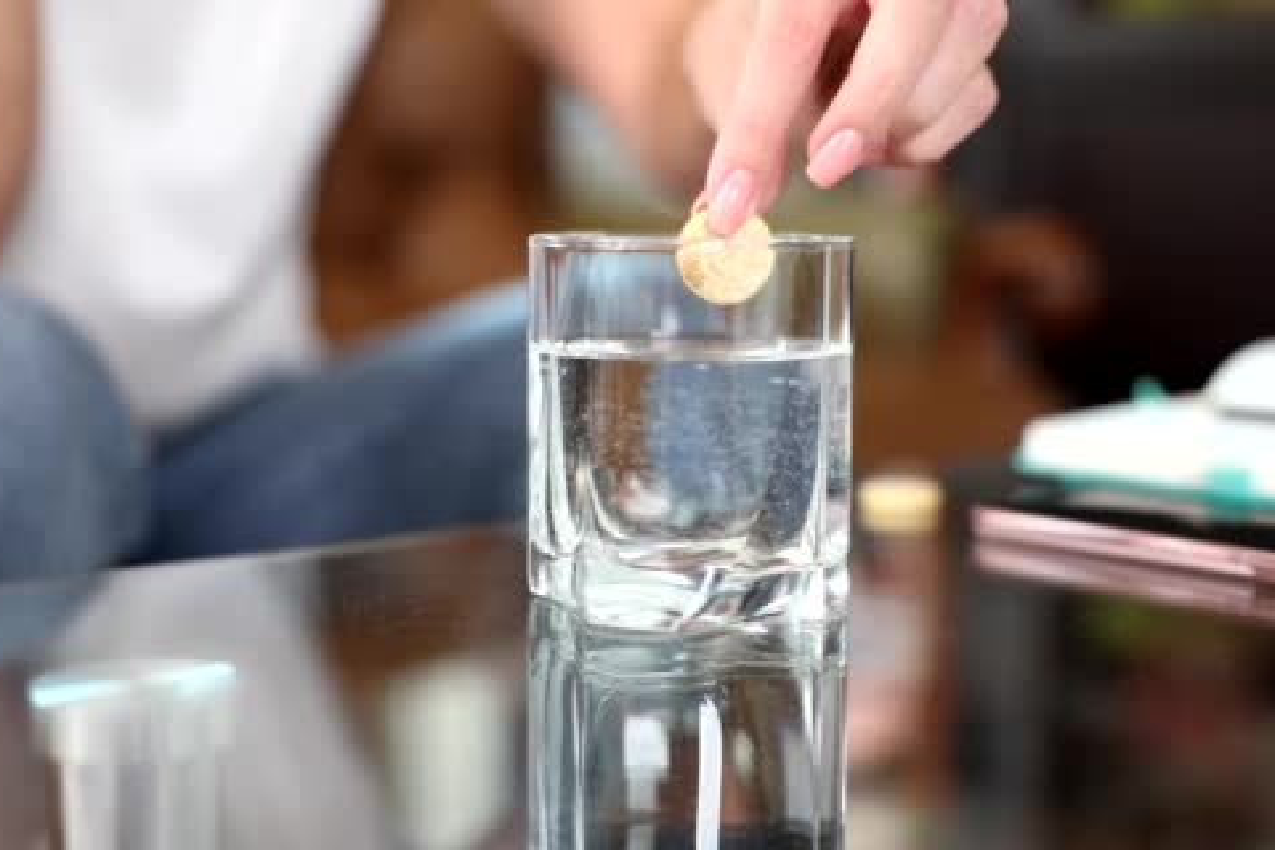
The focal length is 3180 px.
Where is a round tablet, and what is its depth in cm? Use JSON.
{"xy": [726, 258], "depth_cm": 76.0}
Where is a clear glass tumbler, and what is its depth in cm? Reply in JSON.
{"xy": [689, 434], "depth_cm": 75.8}
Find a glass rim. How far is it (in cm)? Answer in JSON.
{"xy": [673, 240], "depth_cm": 76.5}
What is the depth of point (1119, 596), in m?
0.868
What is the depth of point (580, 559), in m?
0.784
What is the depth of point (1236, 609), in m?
0.844
